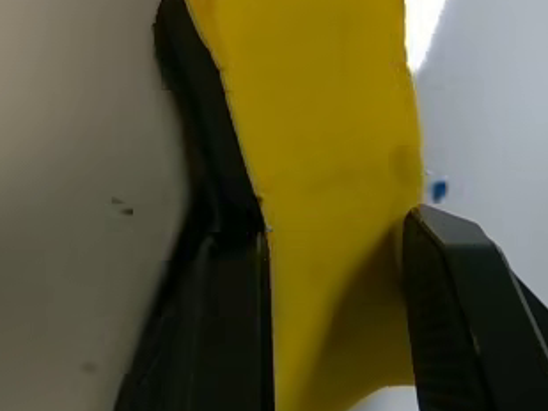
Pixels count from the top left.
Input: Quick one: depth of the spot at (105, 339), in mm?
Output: 115 mm
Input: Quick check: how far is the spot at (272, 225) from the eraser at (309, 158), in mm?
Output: 10 mm
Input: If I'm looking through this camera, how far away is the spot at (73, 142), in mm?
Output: 106 mm
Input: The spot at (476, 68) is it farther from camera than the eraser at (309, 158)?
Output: yes
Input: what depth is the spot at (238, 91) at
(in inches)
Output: 3.5 in
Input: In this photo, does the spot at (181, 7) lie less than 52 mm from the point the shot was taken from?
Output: no
